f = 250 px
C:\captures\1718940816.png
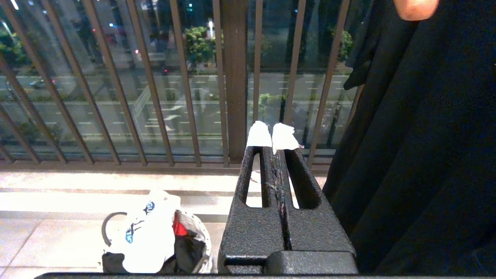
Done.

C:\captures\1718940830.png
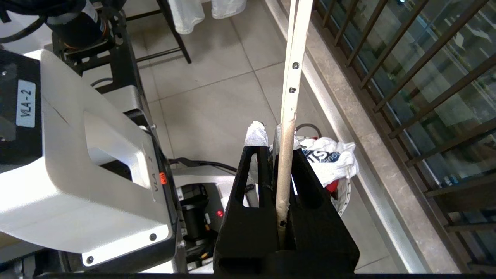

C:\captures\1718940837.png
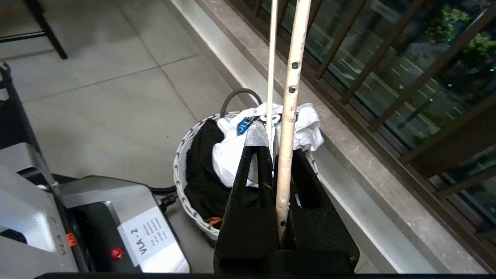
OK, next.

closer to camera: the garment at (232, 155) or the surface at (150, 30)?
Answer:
The garment at (232, 155).
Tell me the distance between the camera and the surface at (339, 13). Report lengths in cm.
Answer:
75.9 cm.
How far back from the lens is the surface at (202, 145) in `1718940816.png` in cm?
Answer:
115.3 cm.
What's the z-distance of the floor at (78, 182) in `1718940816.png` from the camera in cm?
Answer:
117.2 cm.
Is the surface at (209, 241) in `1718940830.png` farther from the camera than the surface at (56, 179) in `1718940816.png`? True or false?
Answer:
False.
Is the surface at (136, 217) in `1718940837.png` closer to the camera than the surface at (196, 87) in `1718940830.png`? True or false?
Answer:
True.
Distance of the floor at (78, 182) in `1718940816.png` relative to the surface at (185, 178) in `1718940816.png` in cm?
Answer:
50.1 cm.
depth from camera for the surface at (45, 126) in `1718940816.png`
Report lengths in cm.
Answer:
106.8 cm.
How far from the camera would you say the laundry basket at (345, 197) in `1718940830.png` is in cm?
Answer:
95.4 cm.
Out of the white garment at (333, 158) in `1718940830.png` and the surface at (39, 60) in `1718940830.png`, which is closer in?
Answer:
The surface at (39, 60) in `1718940830.png`.
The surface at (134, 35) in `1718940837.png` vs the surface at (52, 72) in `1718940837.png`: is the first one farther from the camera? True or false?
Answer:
True.
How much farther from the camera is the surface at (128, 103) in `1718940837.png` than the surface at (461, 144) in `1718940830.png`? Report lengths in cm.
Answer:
30.5 cm.
